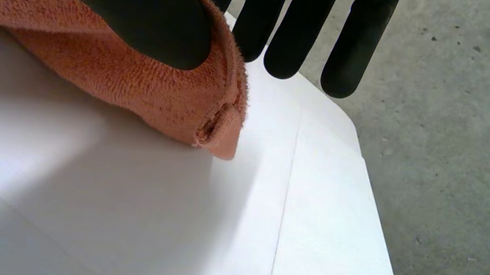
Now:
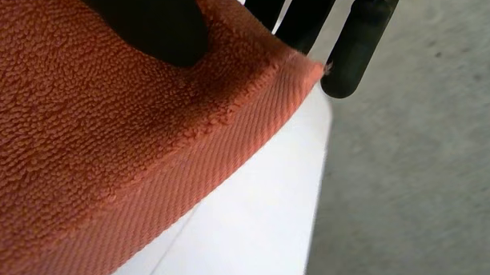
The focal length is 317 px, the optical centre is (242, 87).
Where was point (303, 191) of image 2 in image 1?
[361, 204]
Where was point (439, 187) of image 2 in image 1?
[483, 164]
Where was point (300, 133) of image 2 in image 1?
[336, 150]
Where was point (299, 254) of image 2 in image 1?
[383, 267]
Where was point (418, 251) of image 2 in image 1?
[488, 237]
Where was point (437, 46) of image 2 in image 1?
[430, 31]
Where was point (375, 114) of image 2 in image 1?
[395, 112]
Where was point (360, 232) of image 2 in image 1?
[422, 235]
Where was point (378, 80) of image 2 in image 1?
[386, 79]
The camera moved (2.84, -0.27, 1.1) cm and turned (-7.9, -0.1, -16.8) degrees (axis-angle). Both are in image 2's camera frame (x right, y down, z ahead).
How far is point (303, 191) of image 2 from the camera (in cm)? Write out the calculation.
In image 1: (361, 204)
Lens distortion: small
Corrected for the turn = (361, 204) rotated by (7.9, 0.1, 16.8) degrees = (325, 185)
Shift in x = 325 - 303 = 22 px
Pixels from centre = 325 - 242 = 83 px
Depth = (focal length * move right - pixels from centre * move ahead) / shift = (317 * 2.84 - 83 * 1.1) / 22 = (900.28 - 91.3) / 22 = 808.98 / 22 = 36.8 cm
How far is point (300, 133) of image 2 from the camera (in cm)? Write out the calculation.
In image 1: (336, 150)
Lens distortion: small
Corrected for the turn = (336, 150) rotated by (7.9, 0.1, 16.8) degrees = (319, 130)
Shift in x = 319 - 300 = 19 px
Pixels from centre = 319 - 242 = 77 px
Depth = (focal length * move right - pixels from centre * move ahead) / shift = (317 * 2.84 - 77 * 1.1) / 19 = (900.28 - 84.7) / 19 = 815.58 / 19 = 42.9 cm
